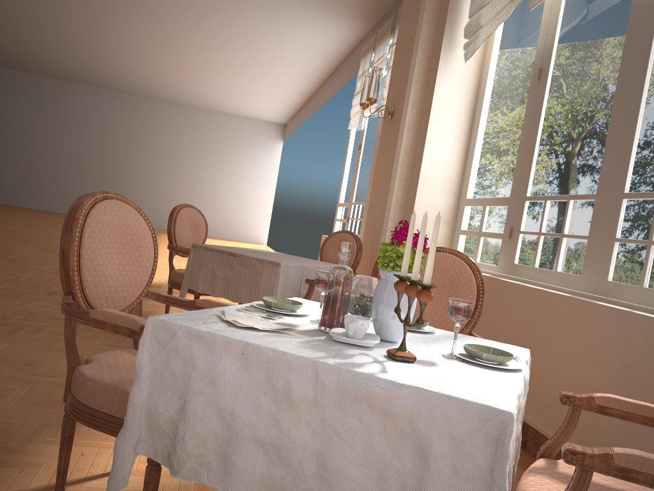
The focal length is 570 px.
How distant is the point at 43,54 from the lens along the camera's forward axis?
1405cm

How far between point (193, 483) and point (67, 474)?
406 mm

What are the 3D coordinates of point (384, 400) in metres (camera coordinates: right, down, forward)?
(0.10, 0.27, 1.03)

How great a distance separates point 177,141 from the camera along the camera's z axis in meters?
17.9

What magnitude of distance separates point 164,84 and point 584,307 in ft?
48.3

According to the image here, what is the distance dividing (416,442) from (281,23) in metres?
8.97

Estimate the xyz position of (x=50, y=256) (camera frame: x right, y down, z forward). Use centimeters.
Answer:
(-349, 5, 713)

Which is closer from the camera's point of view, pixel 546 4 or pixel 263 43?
pixel 546 4

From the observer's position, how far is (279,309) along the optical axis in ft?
5.17

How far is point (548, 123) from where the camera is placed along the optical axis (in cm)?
334

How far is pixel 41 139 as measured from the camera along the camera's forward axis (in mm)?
17121

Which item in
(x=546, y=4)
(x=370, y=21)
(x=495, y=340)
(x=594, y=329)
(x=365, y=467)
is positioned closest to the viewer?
(x=365, y=467)

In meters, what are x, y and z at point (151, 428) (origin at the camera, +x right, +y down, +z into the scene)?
(-0.38, 0.38, 1.23)

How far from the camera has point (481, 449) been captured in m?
0.97

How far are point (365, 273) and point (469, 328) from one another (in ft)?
8.49

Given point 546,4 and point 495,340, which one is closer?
point 495,340

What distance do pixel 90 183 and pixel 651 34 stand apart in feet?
56.8

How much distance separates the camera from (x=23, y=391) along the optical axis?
8.18 ft

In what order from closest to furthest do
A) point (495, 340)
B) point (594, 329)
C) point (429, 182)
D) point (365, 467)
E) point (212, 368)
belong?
point (365, 467) → point (212, 368) → point (594, 329) → point (495, 340) → point (429, 182)

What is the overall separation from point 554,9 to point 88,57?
12.8m

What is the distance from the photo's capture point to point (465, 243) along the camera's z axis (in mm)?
4165

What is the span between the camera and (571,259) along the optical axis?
9.63 feet

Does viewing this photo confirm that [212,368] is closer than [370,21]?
Yes
